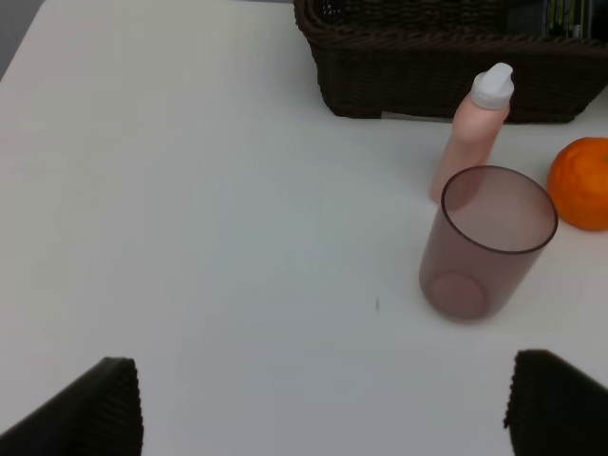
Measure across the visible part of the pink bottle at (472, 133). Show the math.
Physical size ≈ 3.4 cm
Endpoints: (452, 124), (494, 143)
Apparent size = √((494 − 452)² + (143 − 124)²) = 46 px
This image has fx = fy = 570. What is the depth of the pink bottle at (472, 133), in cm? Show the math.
Distance from the camera = focal length × physical size / apparent size = 570 × 3.4 / 46 = 42.1 cm
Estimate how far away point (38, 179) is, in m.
0.466
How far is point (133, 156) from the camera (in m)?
0.486
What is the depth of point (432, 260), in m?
0.384
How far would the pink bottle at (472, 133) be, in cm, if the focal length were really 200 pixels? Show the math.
Distance from the camera = focal length × physical size / apparent size = 200 × 3.4 / 46 = 14.8 cm
